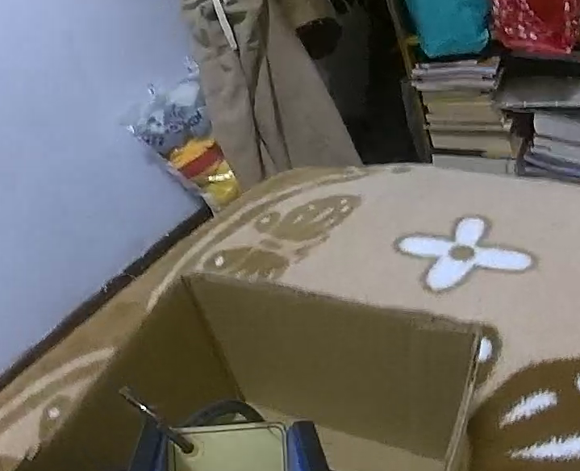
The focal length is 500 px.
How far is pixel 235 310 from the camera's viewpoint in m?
0.237

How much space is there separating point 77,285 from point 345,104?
32.02 inches

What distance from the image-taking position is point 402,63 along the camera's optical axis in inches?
43.62

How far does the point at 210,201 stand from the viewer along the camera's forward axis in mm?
1265

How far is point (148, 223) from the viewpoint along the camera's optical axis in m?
1.310

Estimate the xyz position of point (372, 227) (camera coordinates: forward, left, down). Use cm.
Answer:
(44.0, -7.3, -0.8)

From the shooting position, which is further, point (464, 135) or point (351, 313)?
point (464, 135)

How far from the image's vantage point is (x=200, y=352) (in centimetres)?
25.1

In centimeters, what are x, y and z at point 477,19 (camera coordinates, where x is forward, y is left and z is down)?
(86.9, -37.3, -43.0)

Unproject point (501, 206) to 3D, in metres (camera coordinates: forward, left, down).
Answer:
(0.411, -0.186, -0.030)

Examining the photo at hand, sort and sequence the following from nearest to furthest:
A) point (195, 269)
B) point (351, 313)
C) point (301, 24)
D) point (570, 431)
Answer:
point (351, 313) → point (570, 431) → point (195, 269) → point (301, 24)

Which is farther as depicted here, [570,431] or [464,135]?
[464,135]

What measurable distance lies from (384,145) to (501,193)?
2.713ft

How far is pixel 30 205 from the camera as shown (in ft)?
3.524

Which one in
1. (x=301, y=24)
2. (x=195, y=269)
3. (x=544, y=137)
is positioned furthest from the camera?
(x=301, y=24)

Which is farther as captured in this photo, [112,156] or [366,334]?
[112,156]

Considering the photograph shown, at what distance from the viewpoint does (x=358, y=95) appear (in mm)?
1206

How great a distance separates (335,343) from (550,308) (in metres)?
0.172

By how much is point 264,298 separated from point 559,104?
3.086 feet

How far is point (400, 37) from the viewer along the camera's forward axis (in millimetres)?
1018

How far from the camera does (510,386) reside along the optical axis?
0.258 m

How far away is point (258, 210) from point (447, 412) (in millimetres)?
389

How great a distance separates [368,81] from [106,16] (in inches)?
26.50
